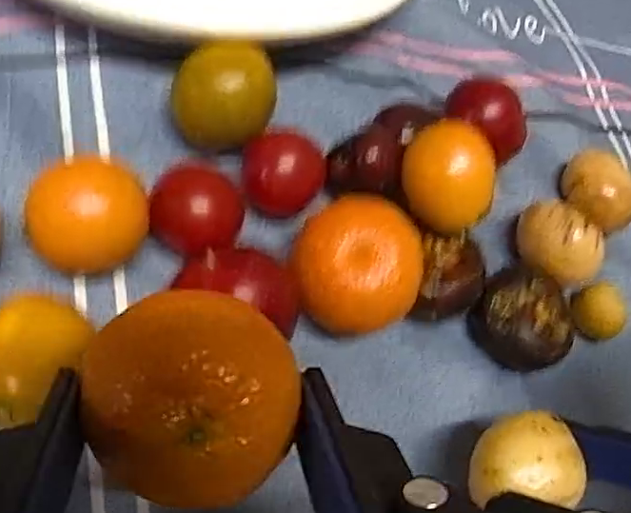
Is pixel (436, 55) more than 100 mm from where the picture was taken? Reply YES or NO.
YES

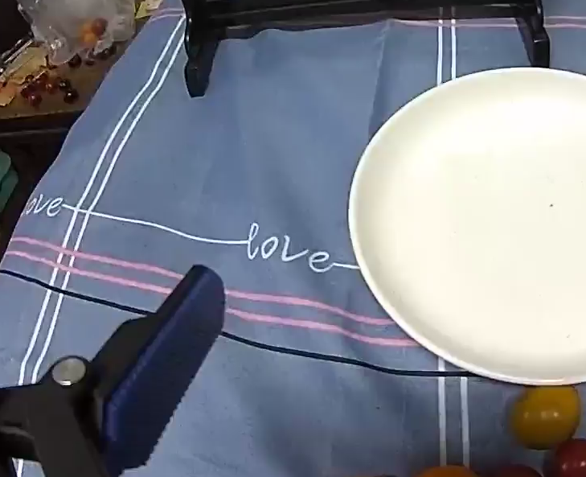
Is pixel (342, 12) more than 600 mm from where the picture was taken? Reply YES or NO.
NO

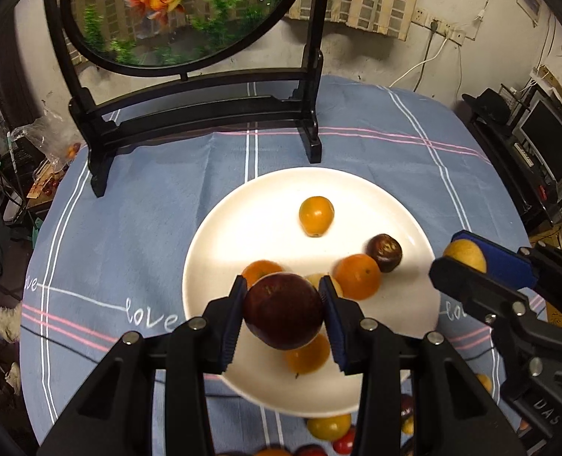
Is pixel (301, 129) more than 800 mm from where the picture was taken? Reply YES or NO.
NO

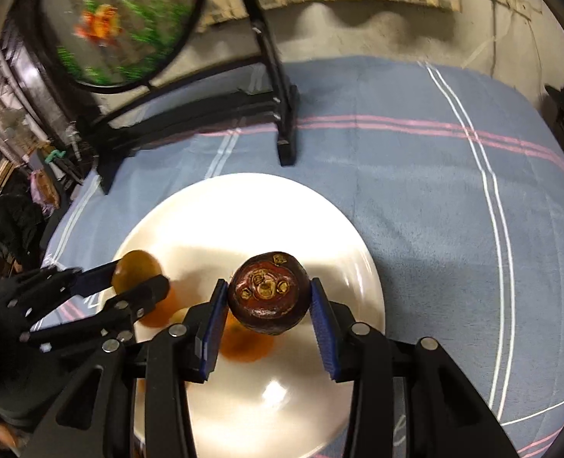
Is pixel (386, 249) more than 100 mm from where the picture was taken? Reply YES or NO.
YES

